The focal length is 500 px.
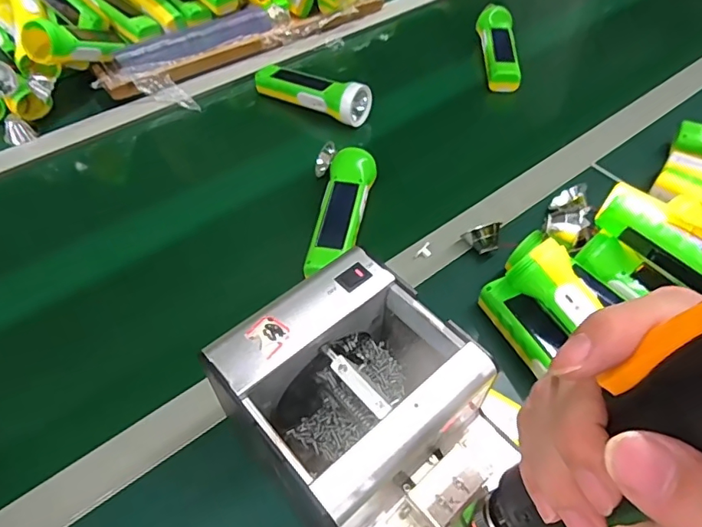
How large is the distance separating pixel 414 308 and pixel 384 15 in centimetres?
74.3

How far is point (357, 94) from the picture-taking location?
0.646 m

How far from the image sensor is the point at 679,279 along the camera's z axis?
441 millimetres

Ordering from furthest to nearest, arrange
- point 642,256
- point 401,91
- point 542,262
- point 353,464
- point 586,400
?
point 401,91 > point 642,256 > point 542,262 > point 353,464 > point 586,400

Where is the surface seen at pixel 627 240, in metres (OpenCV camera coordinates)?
(0.249, -0.021, 0.451)

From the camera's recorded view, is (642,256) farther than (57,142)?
No

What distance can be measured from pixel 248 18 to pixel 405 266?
0.524 metres

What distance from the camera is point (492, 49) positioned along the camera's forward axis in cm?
73.3

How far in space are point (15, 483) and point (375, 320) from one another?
1121 millimetres

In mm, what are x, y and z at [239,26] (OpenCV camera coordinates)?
(-172, -366, 773)

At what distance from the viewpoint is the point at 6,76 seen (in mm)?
638

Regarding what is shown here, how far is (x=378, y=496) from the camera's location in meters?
0.299

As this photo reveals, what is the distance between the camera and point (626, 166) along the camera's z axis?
0.617 metres

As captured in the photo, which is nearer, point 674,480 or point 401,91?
point 674,480

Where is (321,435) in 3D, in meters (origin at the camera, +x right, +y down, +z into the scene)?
(-0.021, 0.120, 0.351)

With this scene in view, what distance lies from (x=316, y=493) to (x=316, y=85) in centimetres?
57.3

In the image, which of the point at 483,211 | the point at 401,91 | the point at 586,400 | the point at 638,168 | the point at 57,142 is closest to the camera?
the point at 586,400

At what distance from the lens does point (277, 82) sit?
691 millimetres

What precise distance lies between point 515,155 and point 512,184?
0.371 metres

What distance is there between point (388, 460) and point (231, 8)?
0.729m

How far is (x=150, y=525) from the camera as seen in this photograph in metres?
0.372

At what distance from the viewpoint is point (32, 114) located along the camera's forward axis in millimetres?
677

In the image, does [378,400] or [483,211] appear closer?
[378,400]
